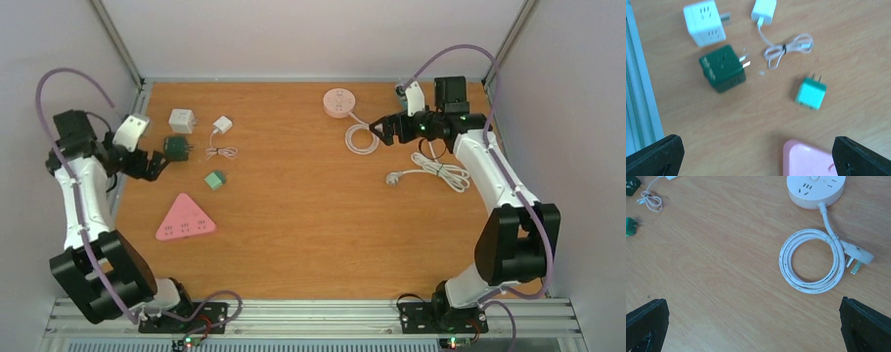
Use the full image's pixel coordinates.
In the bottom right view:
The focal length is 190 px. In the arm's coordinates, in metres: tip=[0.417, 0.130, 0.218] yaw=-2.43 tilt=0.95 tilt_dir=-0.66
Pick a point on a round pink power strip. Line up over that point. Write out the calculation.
Round pink power strip: at (815, 181)
Going straight down, the gripper lands at: (792, 327)
Gap right in the picture ≈ 0.066 m
Gap up in the picture ≈ 0.230 m
Picture right, in the arm's axes = (cos(yaw), sin(yaw)) = (cos(-2.43), sin(-2.43)) = (-0.757, -0.653)
Picture up, in the arm's axes = (-sin(yaw), cos(yaw)) = (0.653, -0.757)
Move = gap right × picture right + gap up × picture up = 0.066 × (-0.757, -0.653) + 0.230 × (0.653, -0.757) = (0.100, -0.217) m
Target = tip + move = (0.417, 0.130) + (0.100, -0.217) = (0.517, -0.087) m
Distance to move = √(0.100² + (-0.217)²) = 0.239 m
Lined up before the move (within 0.02 m)? 0.239 ≥ 0.02, so no
